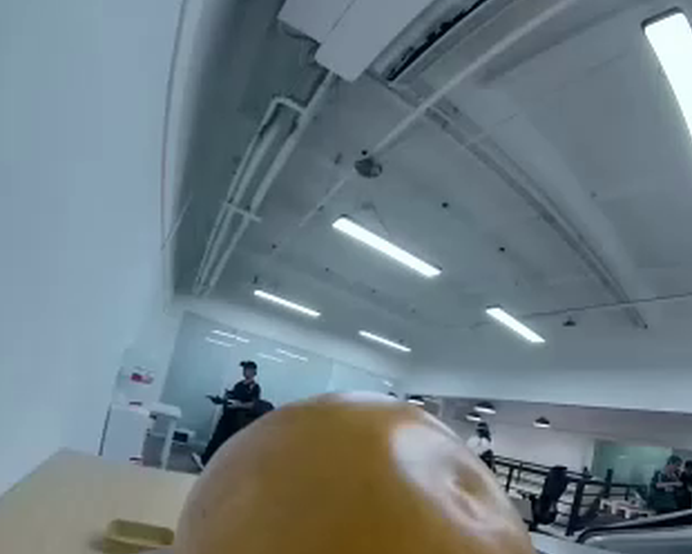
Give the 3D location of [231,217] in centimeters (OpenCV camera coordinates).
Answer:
(-102.2, -55.6, 304.6)

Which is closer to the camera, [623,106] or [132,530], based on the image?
[132,530]

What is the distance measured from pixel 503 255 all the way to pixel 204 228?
3.78 metres

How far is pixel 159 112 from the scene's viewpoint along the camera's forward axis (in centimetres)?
112.7

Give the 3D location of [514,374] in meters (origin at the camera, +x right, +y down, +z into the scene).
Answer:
(2.681, 1.428, 4.820)

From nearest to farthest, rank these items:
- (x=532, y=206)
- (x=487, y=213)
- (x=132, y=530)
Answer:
1. (x=132, y=530)
2. (x=532, y=206)
3. (x=487, y=213)

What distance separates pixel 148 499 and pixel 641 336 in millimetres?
5492

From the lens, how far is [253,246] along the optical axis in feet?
18.49

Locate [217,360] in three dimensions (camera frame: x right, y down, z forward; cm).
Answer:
(-207.0, 126.7, 509.9)

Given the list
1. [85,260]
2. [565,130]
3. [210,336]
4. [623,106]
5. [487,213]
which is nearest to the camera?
[85,260]

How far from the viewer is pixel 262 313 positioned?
5564 mm

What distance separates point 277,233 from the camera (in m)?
5.02

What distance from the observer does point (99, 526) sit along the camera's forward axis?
57.3 cm

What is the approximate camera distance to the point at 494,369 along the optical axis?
509.7 centimetres

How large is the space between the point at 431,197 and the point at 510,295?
7.151 feet

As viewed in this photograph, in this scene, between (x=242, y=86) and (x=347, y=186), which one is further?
(x=347, y=186)

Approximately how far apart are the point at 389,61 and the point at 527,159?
1.42 meters

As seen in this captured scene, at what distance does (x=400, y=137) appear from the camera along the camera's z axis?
288.9cm

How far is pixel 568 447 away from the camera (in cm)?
465.8

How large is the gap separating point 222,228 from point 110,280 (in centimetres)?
201.2

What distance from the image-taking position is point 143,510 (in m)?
0.75

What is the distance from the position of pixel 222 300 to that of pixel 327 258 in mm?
1837
